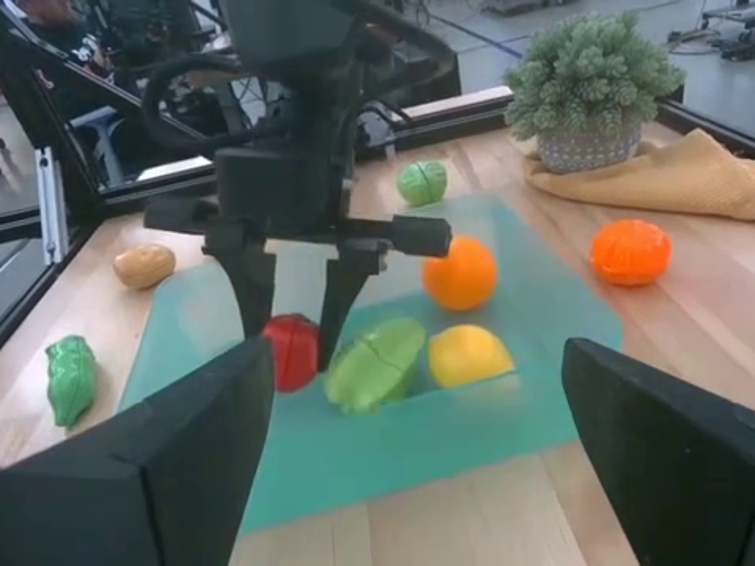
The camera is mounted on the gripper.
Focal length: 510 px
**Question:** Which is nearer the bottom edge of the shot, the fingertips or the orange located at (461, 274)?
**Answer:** the fingertips

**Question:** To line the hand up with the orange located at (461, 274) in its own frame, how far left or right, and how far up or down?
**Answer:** 4.7 cm to the right and 6.4 cm down

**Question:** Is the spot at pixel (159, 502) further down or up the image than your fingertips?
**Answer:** down

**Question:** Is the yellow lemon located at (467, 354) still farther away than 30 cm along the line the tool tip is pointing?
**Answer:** no

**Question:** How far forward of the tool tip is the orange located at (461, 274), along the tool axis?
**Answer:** 23.5 cm

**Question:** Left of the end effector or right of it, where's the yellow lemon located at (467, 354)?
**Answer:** right

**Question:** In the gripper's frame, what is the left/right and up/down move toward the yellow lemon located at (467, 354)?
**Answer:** 4.1 cm to the right and 8.7 cm down

